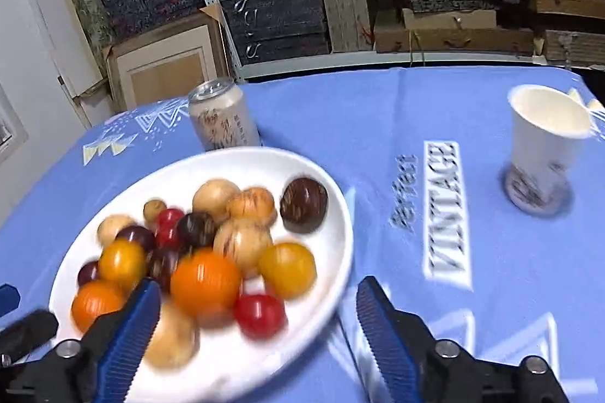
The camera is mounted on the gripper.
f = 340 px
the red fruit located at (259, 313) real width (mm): 30
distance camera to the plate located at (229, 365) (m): 0.19
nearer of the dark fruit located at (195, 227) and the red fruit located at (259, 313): red fruit
